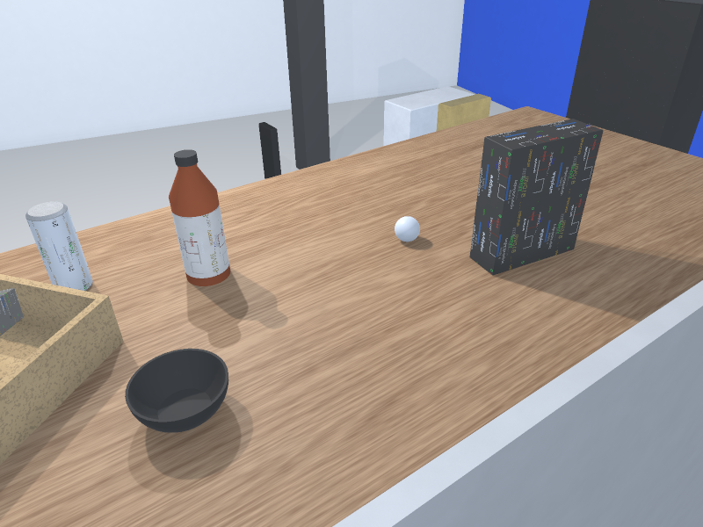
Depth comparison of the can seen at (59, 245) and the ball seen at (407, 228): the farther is the ball.
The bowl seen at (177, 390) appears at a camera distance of 62.5 cm.
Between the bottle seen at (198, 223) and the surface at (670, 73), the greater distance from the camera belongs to the surface at (670, 73).
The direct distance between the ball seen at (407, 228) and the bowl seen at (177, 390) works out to 44.1 cm.
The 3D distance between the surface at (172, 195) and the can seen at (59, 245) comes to 17.3 cm.
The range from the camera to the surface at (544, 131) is 76.8 cm.
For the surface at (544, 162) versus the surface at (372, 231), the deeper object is the surface at (372, 231).
